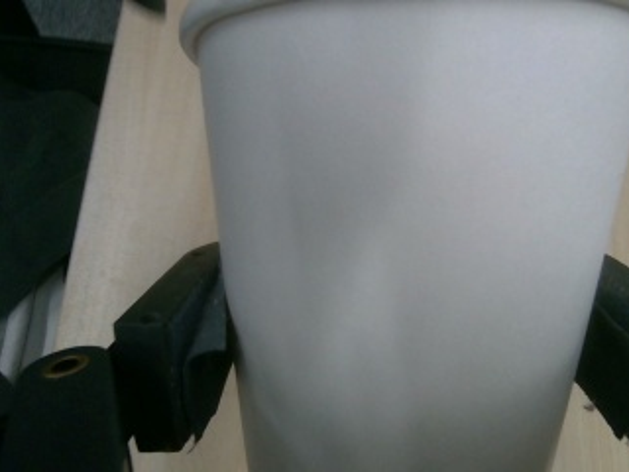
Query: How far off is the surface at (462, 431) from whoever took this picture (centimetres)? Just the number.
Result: 6.2
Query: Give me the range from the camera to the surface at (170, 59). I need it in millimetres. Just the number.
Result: 186
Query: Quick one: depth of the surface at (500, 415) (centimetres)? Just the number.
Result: 6.2
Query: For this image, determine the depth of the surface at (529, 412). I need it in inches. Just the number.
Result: 2.5
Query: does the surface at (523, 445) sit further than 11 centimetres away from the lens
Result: No
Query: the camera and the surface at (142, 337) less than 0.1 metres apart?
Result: Yes
